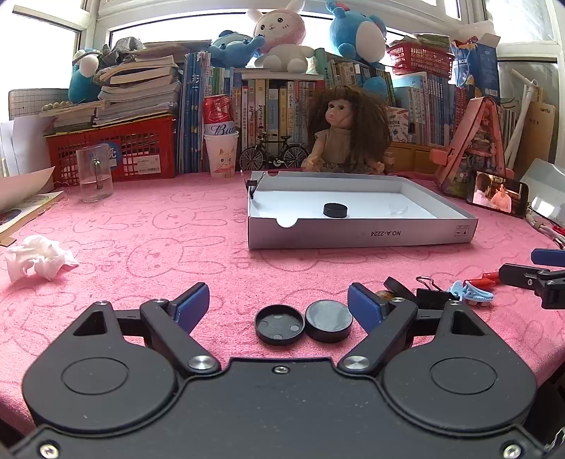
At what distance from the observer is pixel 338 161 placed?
574 mm

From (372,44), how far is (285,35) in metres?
0.252

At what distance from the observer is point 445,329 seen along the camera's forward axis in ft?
0.229

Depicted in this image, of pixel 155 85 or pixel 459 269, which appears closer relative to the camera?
pixel 459 269

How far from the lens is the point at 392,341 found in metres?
0.068

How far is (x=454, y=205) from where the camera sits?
1.102 ft

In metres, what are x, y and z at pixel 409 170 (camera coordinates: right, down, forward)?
(0.363, -0.149, 0.675)

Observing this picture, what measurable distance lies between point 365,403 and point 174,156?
0.636 metres

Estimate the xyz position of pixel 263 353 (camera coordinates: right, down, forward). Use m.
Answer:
(-0.011, 0.082, 0.150)

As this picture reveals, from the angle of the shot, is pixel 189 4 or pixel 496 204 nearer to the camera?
pixel 496 204

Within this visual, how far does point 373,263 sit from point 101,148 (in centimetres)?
49.6

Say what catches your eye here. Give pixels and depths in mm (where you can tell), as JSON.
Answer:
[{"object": "black puck", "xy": [334, 210], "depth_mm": 355}, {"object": "light blue clip", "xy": [471, 292], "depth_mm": 181}, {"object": "doll", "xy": [348, 130], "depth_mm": 546}, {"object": "shallow white box", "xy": [360, 234], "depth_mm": 271}, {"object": "crumpled tissue", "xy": [36, 261]}, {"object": "black binder clip", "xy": [432, 296], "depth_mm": 168}]

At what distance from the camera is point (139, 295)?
19.0cm

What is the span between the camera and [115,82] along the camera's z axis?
46.4cm

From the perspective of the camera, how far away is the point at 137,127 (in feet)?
1.708

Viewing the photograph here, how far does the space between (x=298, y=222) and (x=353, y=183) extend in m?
0.267

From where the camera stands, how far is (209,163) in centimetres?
56.8

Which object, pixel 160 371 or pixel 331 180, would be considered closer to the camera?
pixel 160 371
